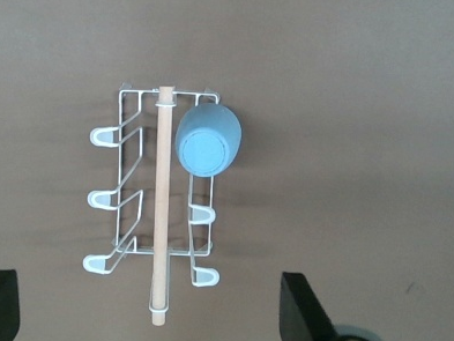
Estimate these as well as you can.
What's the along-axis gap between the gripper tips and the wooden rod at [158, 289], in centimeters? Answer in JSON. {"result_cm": 29}
